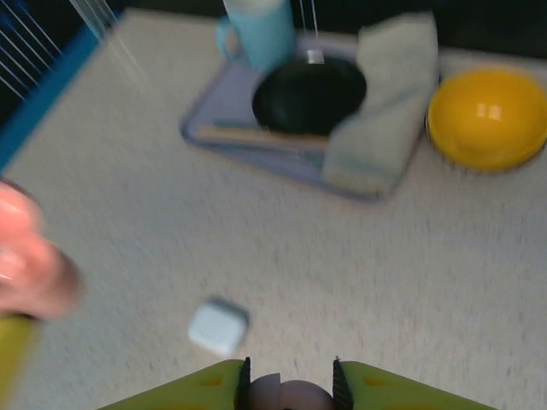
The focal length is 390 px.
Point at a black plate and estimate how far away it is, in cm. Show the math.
Position in the image: (303, 97)
Edges: (255, 93), (364, 98)
Span in pixels = sqrt((364 - 255)**2 + (98 - 93)**2) = 109 px
True span ~ 14.4 cm
Depth = focal length * true span / span in pixels = 390 * 14.4 / 109 = 51.5 cm
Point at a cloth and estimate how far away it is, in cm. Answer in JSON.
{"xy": [372, 144], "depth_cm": 43.5}
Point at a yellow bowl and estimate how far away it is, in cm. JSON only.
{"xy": [490, 116], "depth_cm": 40.8}
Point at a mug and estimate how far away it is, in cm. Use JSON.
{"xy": [260, 16], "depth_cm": 47.4}
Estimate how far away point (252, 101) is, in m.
0.514
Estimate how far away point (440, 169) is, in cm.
44.8
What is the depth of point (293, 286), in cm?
42.2
